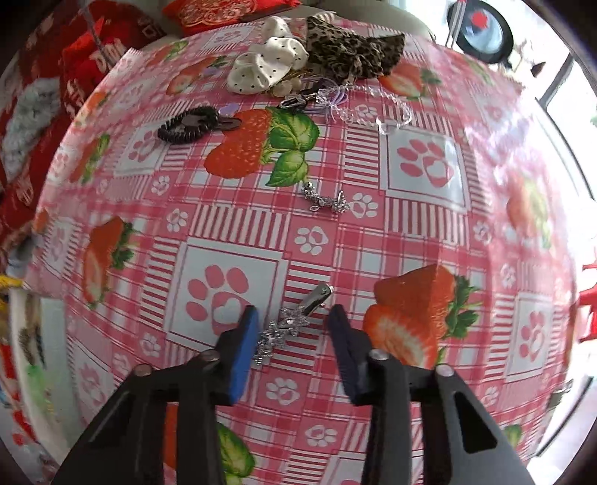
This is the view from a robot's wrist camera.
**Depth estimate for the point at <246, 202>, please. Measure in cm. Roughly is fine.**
Close to 15 cm.

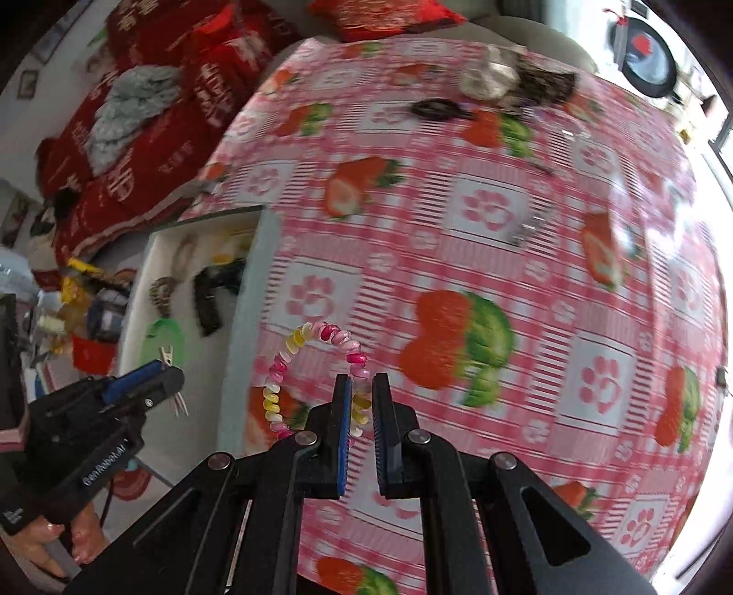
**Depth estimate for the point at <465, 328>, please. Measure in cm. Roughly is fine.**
Close to 20 cm.

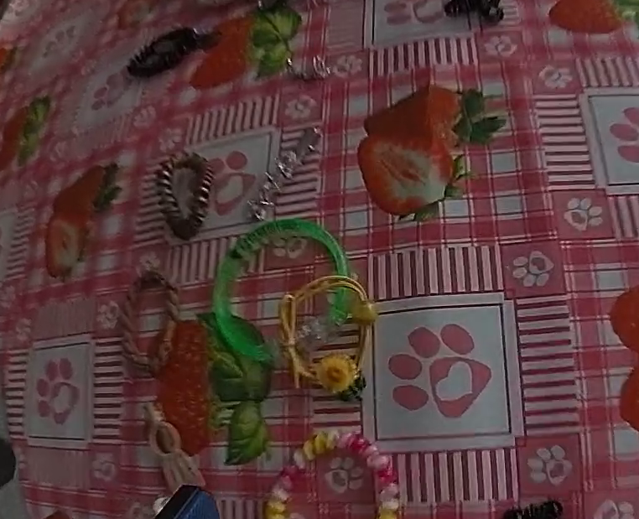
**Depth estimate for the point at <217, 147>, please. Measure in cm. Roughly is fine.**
Close to 33 cm.

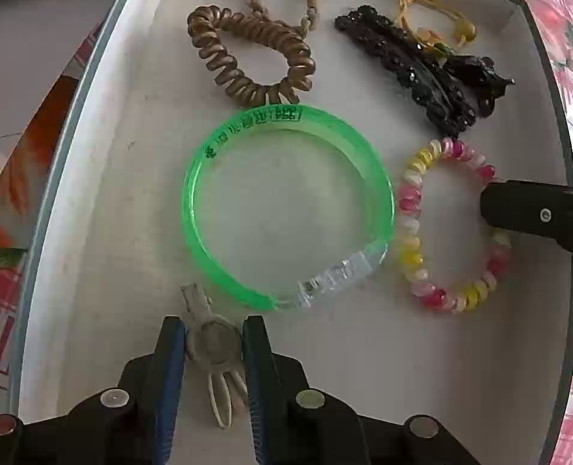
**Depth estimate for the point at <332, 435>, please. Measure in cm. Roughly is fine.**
Close to 7 cm.

